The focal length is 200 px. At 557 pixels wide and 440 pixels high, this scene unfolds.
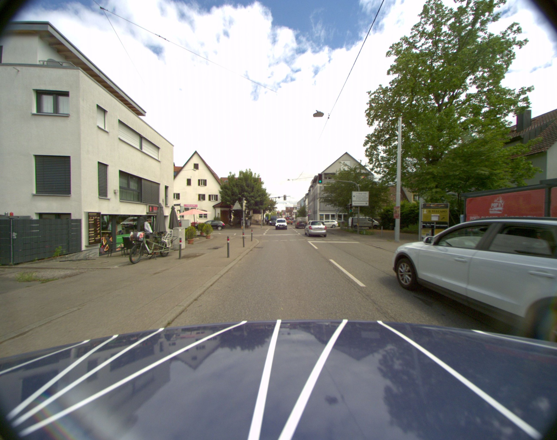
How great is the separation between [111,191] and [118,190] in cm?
60

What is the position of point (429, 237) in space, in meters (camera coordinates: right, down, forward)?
(9.55, 0.97, 12.46)

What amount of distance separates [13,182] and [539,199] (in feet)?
65.2

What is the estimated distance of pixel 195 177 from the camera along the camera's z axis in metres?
32.8

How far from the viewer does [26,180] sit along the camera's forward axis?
8.19 meters

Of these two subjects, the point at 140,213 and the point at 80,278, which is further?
the point at 140,213

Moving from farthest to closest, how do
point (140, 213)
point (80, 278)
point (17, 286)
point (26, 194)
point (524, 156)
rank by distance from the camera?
point (524, 156) > point (140, 213) > point (26, 194) > point (80, 278) > point (17, 286)

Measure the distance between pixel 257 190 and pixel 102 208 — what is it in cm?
2253

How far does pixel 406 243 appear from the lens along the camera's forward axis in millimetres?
12814

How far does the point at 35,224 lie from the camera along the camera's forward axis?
677 cm

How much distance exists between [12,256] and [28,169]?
4414 mm

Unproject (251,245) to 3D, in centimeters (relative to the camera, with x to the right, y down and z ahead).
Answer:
(-185, 149, 1271)

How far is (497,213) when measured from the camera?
797 cm

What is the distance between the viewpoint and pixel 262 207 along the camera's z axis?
3179 centimetres

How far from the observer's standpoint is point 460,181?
14.0 meters

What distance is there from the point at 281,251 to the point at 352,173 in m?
16.5

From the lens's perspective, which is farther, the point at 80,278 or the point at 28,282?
the point at 80,278

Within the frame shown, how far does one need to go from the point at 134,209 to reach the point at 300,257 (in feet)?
34.9

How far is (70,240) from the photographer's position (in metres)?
7.99

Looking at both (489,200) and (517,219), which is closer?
(517,219)

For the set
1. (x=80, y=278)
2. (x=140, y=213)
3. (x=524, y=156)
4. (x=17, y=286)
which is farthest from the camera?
(x=524, y=156)

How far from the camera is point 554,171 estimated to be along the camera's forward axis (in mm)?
16016

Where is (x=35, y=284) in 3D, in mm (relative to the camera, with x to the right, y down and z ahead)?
(-6457, 1650, 5173)
